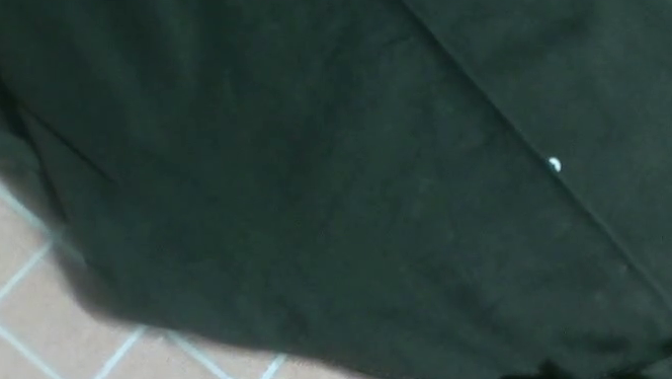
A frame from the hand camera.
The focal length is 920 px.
camera depth of point x=210, y=104: 37.8 centimeters
range point x=532, y=304 to point x=183, y=215: 14.7 centimeters
point x=532, y=304 depth value: 38.5 centimeters
d(point x=84, y=364, point x=239, y=363): 5.8 centimeters
point x=401, y=79 depth from viewpoint: 41.0 centimeters
camera range to point x=239, y=363: 34.3 centimeters
depth at point x=183, y=215: 35.6 centimeters
sensor-to-point x=159, y=203 distance: 35.5 centimeters
